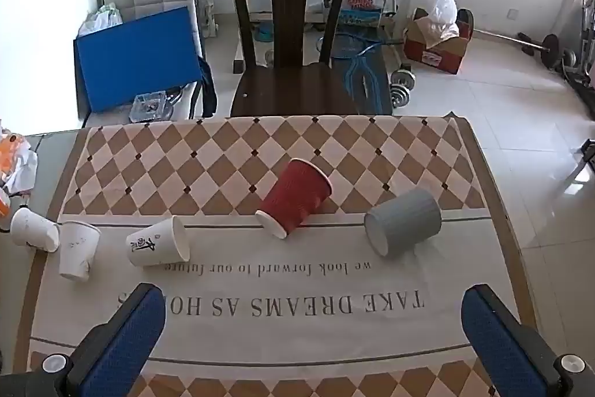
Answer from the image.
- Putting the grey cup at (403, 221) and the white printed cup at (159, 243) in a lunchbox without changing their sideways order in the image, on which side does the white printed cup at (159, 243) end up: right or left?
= left
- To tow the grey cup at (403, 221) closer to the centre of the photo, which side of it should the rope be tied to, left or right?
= left
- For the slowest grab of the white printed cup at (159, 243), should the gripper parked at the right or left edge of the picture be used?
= right
